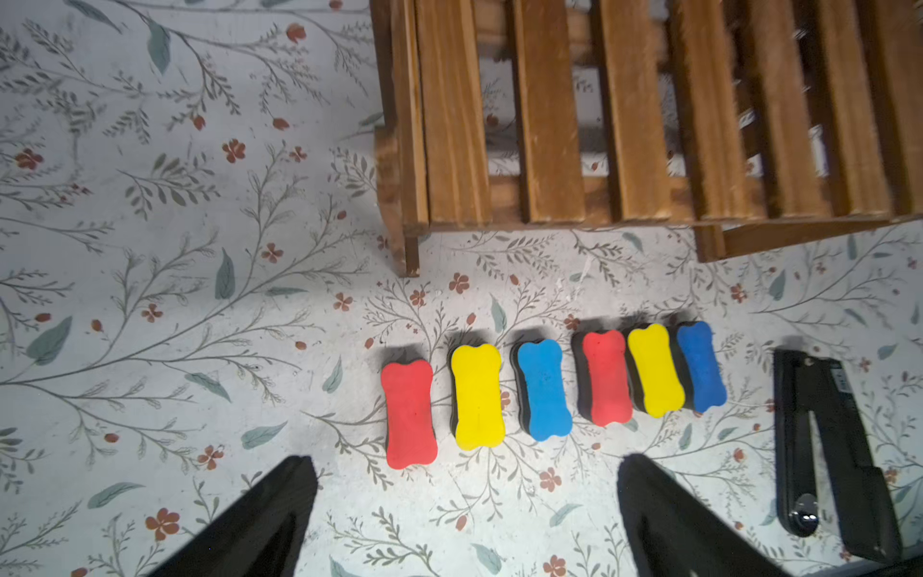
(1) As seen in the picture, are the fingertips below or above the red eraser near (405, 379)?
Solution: In the picture, the fingertips are below the red eraser near (405, 379).
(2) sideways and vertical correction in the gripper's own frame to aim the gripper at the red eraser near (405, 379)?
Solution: In the gripper's frame, pointing the fingers straight at the red eraser near (405, 379) calls for a shift of 1.6 inches left and 2.8 inches down.
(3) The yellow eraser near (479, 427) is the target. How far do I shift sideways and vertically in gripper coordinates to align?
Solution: Move the gripper 0.5 inches right and 4.1 inches down.
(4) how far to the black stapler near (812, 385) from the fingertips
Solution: About 14.4 inches from the black stapler near (812, 385).
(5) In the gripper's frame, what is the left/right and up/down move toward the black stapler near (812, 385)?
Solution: Aligning the claw with the black stapler near (812, 385) in gripper coordinates takes 12.3 inches right and 4.4 inches down.
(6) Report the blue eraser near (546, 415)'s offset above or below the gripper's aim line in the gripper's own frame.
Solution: The TCP, moving up or down in the gripper's own frame to center on the blue eraser near (546, 415), needs to go 4.1 inches down.
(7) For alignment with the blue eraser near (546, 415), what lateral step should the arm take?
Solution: 2.6 inches right or so.
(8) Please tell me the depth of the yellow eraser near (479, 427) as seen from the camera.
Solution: About 9.4 inches from the camera.
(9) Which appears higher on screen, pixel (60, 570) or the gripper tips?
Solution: In the shot, the gripper tips appear higher than pixel (60, 570).
